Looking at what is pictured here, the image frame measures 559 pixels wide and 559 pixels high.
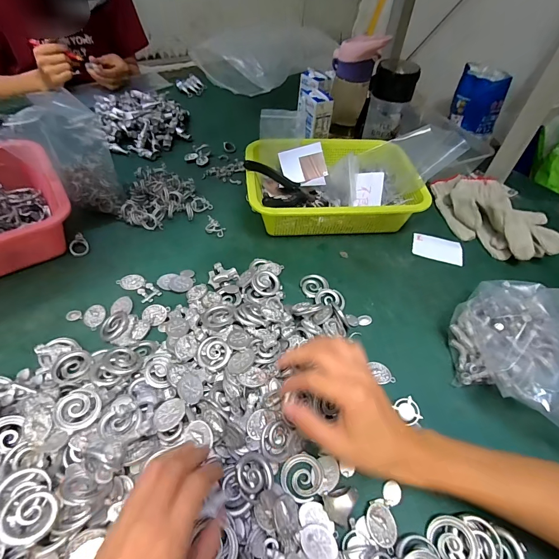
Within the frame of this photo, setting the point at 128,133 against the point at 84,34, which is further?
the point at 84,34

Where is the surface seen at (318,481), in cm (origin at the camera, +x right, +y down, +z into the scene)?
(3.6, 18.6, 31.5)

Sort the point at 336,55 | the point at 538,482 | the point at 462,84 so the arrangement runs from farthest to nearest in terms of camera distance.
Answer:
the point at 462,84 > the point at 336,55 > the point at 538,482

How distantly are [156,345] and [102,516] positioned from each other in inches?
6.54

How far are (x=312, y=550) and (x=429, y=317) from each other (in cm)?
29.7

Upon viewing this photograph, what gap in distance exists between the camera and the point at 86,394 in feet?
1.075

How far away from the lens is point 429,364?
405mm

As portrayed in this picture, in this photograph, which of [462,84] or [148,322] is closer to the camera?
[148,322]

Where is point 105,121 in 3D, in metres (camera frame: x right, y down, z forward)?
(-0.344, -0.313, 0.674)

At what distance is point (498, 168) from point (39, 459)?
802 millimetres

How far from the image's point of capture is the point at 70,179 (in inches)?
19.58

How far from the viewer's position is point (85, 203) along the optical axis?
520mm

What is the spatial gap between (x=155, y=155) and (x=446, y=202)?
54.0 centimetres

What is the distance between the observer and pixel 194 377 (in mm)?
358

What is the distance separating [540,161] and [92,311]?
1.675m

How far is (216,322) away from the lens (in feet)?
1.301

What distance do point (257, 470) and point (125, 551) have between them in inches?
4.86

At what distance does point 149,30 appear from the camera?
5.427 feet

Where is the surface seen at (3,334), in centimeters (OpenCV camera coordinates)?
(-32.5, 6.5, 40.2)

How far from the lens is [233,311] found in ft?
1.312

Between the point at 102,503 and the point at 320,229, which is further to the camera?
the point at 320,229

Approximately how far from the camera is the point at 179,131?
0.696m

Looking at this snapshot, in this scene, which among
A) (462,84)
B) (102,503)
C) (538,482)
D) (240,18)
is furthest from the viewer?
(462,84)
